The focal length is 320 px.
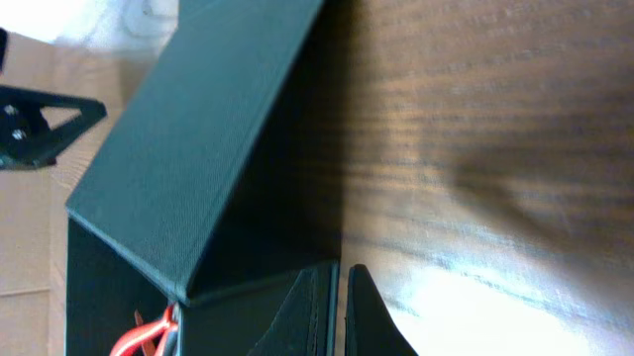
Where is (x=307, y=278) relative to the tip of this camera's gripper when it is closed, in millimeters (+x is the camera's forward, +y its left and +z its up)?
(-9, 2, 7)

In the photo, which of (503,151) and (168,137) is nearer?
(503,151)

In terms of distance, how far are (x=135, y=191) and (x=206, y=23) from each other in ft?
0.452

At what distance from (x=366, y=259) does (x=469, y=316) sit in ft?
0.159

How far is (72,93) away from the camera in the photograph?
0.616 metres

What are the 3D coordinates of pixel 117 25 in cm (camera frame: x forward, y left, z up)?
(41.8, 25.8, 19.9)

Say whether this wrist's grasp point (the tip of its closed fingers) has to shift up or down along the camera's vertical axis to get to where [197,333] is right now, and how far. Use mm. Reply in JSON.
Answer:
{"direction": "down", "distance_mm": 20}

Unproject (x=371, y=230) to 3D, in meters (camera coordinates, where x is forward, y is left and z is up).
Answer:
(0.150, -0.027, -0.025)

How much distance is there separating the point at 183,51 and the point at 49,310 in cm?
89.4

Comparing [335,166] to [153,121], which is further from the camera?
[153,121]

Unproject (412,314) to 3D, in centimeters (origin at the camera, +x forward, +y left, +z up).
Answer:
(13.6, -4.2, -5.9)

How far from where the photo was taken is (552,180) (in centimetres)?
10.3

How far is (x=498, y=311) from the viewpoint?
0.113m

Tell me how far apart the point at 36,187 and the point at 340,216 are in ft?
2.929

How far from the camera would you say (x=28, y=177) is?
0.742 m

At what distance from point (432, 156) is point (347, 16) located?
85 mm

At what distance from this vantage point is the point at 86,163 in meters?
0.532

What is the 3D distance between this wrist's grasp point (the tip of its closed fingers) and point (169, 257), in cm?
5.7

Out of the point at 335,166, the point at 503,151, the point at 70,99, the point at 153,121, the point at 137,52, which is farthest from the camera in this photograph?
the point at 137,52

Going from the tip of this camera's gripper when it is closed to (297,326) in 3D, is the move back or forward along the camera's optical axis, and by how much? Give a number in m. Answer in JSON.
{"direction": "back", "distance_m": 0.030}

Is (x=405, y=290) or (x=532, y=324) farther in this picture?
(x=405, y=290)

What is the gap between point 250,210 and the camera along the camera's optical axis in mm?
215

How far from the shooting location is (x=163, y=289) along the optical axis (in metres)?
0.116

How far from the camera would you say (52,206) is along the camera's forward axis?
0.760 meters

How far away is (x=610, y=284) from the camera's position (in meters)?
0.094

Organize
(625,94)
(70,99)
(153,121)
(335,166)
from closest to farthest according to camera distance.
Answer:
(625,94), (335,166), (153,121), (70,99)

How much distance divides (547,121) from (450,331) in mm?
85
